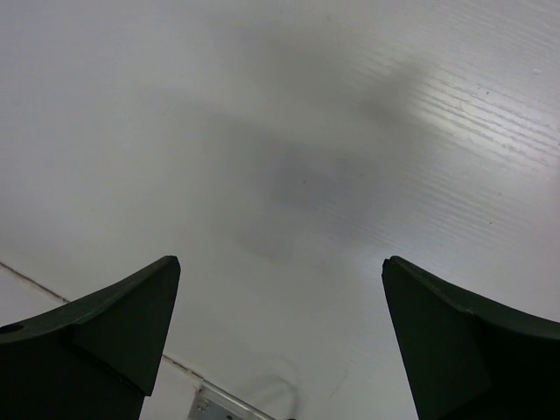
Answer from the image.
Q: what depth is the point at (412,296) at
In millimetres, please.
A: 116 millimetres
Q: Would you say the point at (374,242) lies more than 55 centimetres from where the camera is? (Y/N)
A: N
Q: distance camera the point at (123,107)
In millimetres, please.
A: 277 millimetres
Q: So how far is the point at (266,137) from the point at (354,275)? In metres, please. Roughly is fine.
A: 0.12 metres
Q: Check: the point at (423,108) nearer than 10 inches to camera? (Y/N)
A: Y
